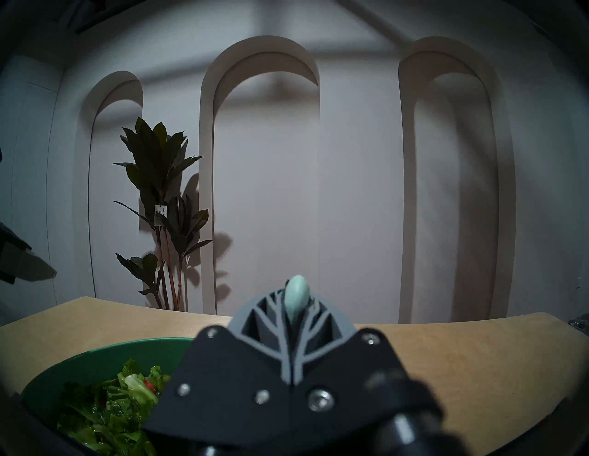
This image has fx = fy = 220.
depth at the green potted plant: 123.8 cm
